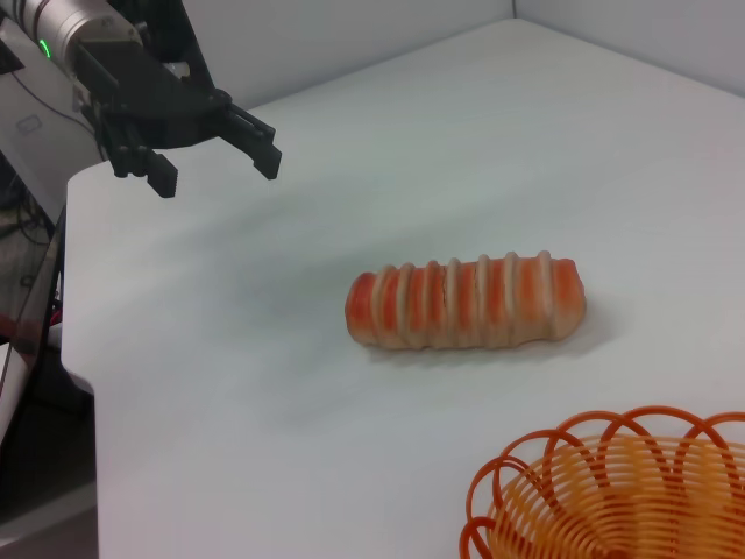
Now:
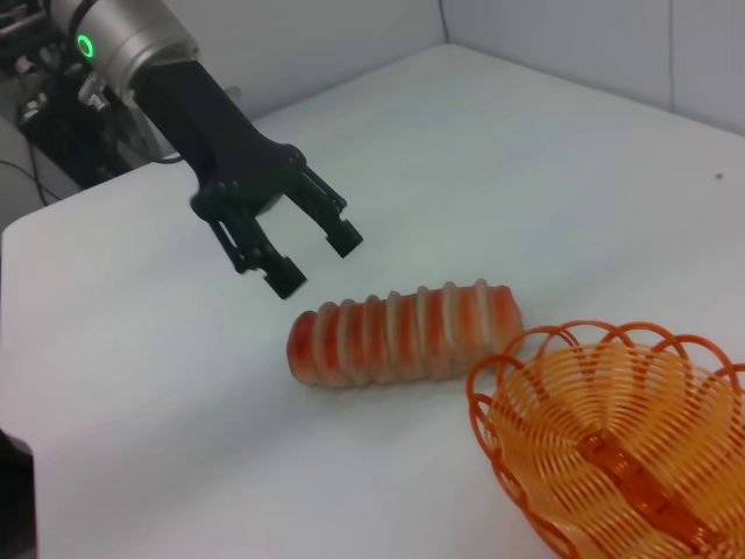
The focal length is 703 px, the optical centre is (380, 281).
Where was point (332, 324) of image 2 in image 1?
[391, 286]
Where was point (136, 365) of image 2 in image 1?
[195, 315]
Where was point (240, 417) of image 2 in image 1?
[295, 372]
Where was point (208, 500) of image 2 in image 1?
[262, 447]
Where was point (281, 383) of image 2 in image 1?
[336, 342]
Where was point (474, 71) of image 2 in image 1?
[542, 47]
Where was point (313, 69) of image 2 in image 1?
[378, 37]
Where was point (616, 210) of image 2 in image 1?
[686, 192]
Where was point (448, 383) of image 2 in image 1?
[506, 353]
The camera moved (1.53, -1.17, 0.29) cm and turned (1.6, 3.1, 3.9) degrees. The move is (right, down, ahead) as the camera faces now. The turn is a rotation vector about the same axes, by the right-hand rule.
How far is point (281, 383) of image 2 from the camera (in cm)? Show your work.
In image 1: (336, 342)
Lens distortion: small
Corrected for the turn = (336, 342) rotated by (-1.6, -3.1, -3.9) degrees = (302, 366)
Shift in x = 302 - 281 = 21 px
Pixels from centre = 302 - 380 = -78 px
Depth = (focal length * move right - pixels from centre * move ahead) / shift = (703 * 1.53 - (-78) * 0.29) / 21 = (1075.59 - (-22.62)) / 21 = 1098.21 / 21 = 52.3 cm
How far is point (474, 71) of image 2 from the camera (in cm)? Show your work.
In image 1: (542, 47)
Lens distortion: small
Corrected for the turn = (542, 47) rotated by (-1.6, -3.1, -3.9) degrees = (486, 62)
Shift in x = 486 - 474 = 12 px
Pixels from centre = 486 - 380 = 106 px
Depth = (focal length * move right - pixels from centre * move ahead) / shift = (703 * 1.53 - 106 * 0.29) / 12 = (1075.59 - 30.74) / 12 = 1044.85 / 12 = 87.1 cm
